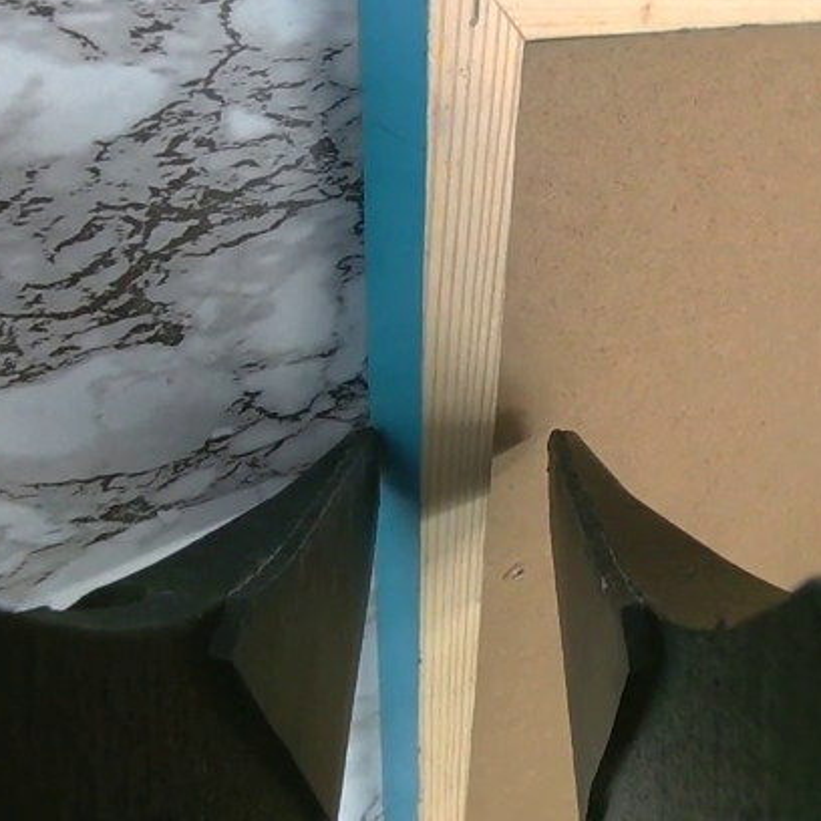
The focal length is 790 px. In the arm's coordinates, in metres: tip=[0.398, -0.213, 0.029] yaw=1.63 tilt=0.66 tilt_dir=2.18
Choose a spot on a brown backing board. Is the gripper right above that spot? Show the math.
Brown backing board: pixel (819, 256)
Spot straight below the gripper: (462, 447)
Gap right in the picture ≈ 0.096 m
Gap up in the picture ≈ 0.016 m
Picture right, in the arm's axes = (cos(yaw), sin(yaw)) = (cos(1.63), sin(1.63)) = (-0.059, 0.998)
Picture up, in the arm's axes = (-sin(yaw), cos(yaw)) = (-0.998, -0.059)
Move = gap right · picture right + gap up · picture up = 0.096 · (-0.059, 0.998) + 0.016 · (-0.998, -0.059) = (-0.022, 0.095) m
Goal = tip + move = (0.398, -0.213) + (-0.022, 0.095) = (0.376, -0.118) m
Length of the move = √((-0.022)² + 0.095²) = 0.098 m
Lined up (within 0.02 m)? 0.098 ≥ 0.02, so no
